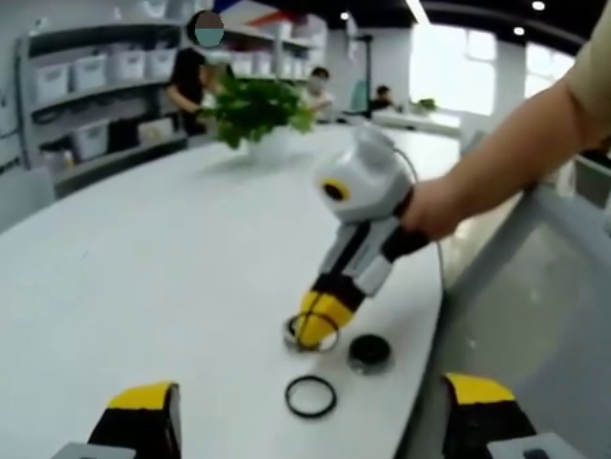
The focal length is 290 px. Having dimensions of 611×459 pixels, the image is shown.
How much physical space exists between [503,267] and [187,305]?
390mm

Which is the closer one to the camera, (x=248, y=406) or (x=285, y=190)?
(x=248, y=406)

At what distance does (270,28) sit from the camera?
293.2 cm

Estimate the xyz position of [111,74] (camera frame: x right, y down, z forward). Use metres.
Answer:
(-1.430, -1.180, 1.574)

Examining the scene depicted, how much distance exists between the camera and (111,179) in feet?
3.092

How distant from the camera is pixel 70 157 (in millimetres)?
1509

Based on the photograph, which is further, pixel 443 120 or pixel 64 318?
pixel 443 120

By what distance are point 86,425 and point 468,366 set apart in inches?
15.59

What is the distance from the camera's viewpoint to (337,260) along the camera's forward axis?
278 mm

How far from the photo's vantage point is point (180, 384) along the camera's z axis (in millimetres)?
234

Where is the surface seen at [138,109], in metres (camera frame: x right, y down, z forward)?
(-1.561, -1.150, 2.245)

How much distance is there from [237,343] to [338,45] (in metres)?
5.526

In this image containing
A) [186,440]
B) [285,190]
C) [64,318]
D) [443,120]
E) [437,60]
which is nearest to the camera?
[186,440]

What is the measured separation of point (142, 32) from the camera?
1764mm

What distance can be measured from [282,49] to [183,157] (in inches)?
119.68

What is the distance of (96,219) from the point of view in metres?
0.600

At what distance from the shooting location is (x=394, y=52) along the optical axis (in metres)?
4.273

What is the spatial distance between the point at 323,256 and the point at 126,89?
2.475 meters

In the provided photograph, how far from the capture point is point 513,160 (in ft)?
0.782

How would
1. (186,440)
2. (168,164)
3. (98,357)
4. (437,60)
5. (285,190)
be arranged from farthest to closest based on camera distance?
(437,60) → (168,164) → (285,190) → (98,357) → (186,440)

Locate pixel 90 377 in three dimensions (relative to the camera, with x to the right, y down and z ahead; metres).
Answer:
(-0.236, 0.156, 0.221)

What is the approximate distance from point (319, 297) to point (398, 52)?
537.2cm

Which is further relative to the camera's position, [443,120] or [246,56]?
[443,120]
